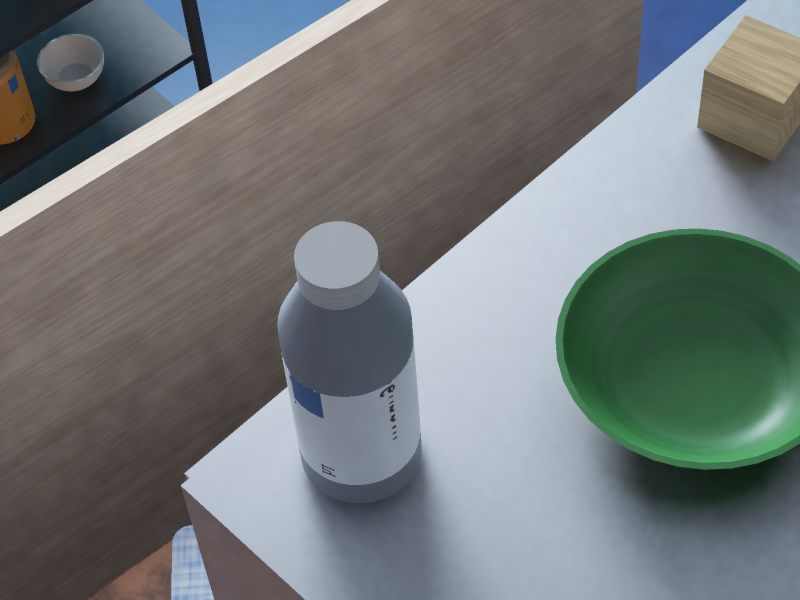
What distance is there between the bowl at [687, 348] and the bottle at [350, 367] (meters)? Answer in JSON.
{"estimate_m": 0.178}
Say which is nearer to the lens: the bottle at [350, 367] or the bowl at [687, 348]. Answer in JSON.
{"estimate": "bottle"}
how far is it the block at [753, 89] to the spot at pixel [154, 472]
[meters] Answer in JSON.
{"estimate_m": 1.005}
